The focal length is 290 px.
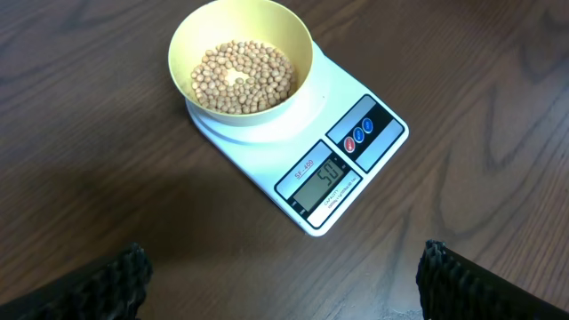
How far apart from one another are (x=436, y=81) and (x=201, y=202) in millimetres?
297

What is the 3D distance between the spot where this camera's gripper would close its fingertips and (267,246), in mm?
171

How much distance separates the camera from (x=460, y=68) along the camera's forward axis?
0.347 meters

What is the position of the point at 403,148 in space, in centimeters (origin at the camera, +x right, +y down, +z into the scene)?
(12.3, -1.3, 30.4)

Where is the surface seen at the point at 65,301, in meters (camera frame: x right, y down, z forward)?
(-0.048, 0.031, 0.062)

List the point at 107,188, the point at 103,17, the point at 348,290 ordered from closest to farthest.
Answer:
the point at 348,290 < the point at 107,188 < the point at 103,17

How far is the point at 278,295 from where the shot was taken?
0.246 metres

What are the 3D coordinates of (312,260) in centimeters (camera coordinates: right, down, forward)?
(2.3, 9.0, 25.7)

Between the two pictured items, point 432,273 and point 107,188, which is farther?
point 107,188

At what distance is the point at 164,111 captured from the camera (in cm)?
30.4

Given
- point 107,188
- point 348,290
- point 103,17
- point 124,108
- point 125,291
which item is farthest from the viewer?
point 103,17

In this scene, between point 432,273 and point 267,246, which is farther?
point 267,246

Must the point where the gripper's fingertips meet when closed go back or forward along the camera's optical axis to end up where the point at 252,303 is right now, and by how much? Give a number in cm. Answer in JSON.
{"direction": "forward", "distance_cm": 14.7}

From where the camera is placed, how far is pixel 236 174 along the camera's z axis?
0.283m

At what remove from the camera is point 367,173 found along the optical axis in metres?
0.277

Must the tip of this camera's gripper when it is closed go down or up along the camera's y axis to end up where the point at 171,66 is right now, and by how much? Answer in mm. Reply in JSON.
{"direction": "up", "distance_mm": 109}

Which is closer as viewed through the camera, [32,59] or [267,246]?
[267,246]

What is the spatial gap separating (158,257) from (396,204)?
22.6 centimetres

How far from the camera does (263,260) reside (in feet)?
0.837

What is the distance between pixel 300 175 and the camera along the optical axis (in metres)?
0.267

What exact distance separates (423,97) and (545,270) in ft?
0.669

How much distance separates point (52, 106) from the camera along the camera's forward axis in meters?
0.302

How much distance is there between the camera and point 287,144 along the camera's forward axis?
0.901 ft

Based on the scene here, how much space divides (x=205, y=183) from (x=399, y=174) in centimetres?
19.3

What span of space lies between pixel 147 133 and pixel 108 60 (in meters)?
0.112

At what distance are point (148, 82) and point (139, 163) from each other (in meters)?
0.096

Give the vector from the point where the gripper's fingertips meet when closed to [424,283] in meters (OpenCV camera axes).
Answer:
(0.048, 0.008, 0.002)
